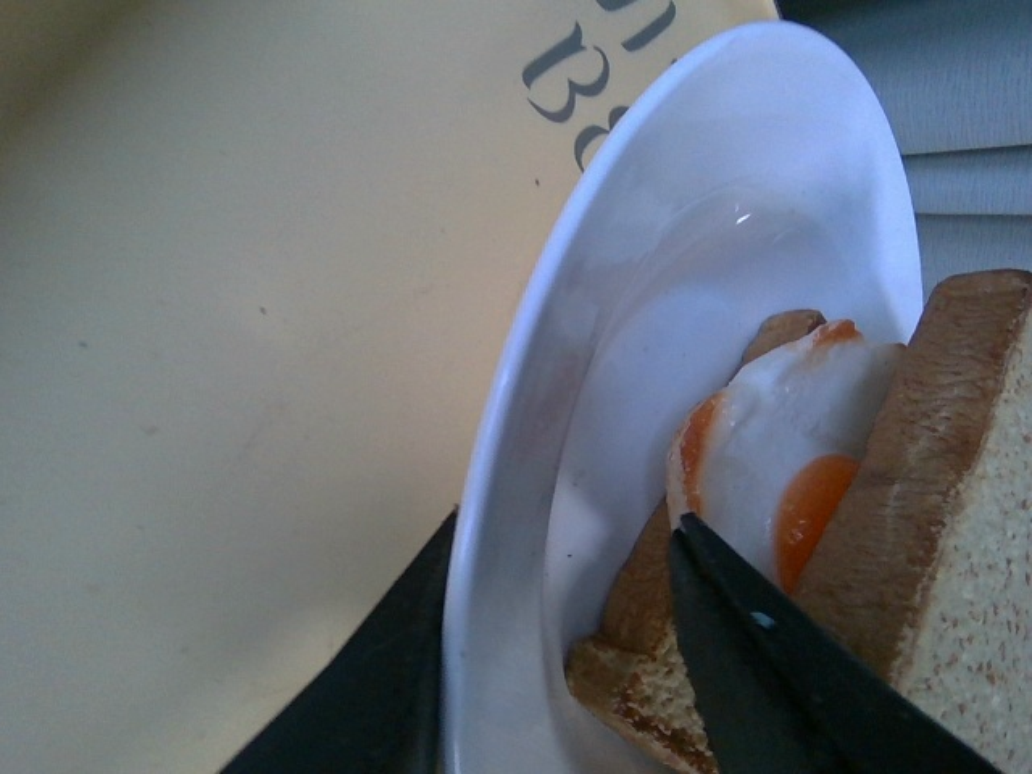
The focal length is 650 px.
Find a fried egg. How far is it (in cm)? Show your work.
Position in the image: (765, 455)
Edge pixels: (711, 396), (853, 473)
Span in the image = sqrt((853 - 711)^2 + (473 - 396)^2) = 162 px
Actual span: about 3.3 cm
Depth = focal length * actual span / span in the image = 650 * 3.3 / 162 = 13.2 cm
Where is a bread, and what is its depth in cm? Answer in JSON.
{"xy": [919, 571], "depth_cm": 10.7}
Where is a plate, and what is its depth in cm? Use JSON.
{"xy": [744, 197], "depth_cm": 13.4}
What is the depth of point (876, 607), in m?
0.107
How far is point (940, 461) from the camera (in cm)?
12.0
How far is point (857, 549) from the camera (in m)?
0.116
